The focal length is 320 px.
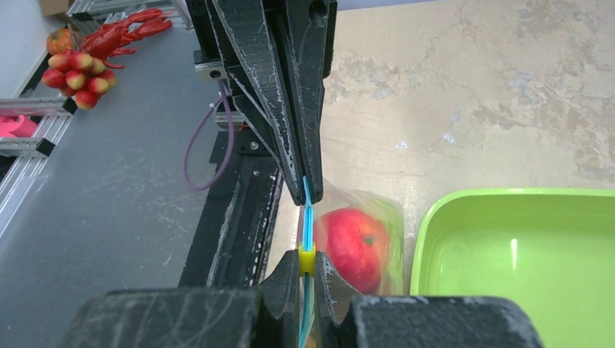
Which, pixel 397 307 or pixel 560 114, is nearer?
pixel 397 307

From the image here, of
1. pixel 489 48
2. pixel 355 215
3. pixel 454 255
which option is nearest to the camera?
pixel 355 215

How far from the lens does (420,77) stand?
53.9 centimetres

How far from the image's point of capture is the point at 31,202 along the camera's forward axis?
59.2cm

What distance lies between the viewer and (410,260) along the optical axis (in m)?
0.405

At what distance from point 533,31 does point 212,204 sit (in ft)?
2.007

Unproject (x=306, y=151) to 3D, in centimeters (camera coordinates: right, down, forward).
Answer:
(-0.3, -1.2, 13.8)

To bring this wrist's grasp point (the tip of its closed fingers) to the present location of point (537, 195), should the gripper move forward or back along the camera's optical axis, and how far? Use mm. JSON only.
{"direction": "forward", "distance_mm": 186}

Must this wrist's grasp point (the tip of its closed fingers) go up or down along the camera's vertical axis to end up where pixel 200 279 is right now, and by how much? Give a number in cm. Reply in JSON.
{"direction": "down", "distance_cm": 11.0}

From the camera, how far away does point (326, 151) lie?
51.2 centimetres

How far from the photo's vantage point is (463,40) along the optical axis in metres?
0.554

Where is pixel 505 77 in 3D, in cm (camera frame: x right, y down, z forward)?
(30.9, -16.1, 50.1)

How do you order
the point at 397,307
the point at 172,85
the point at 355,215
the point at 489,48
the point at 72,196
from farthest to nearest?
1. the point at 172,85
2. the point at 72,196
3. the point at 489,48
4. the point at 355,215
5. the point at 397,307

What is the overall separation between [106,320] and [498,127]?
1.744 ft

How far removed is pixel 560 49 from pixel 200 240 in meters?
0.647

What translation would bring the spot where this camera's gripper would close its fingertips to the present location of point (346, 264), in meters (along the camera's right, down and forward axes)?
(0.029, 0.033, 0.104)

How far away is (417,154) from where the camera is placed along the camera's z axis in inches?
18.67

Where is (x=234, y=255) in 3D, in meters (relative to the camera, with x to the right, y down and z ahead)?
(-0.115, 0.114, 0.460)

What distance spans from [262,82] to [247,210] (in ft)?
1.247

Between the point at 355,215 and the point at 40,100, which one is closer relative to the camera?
the point at 355,215

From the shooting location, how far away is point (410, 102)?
1.703ft

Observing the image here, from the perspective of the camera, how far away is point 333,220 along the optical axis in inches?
10.43

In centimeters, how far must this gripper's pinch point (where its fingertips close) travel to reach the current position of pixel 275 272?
4.4

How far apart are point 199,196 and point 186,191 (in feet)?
0.093

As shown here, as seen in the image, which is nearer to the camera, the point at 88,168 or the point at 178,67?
the point at 88,168

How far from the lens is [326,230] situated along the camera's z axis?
0.258m

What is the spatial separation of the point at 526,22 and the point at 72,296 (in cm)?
87.2
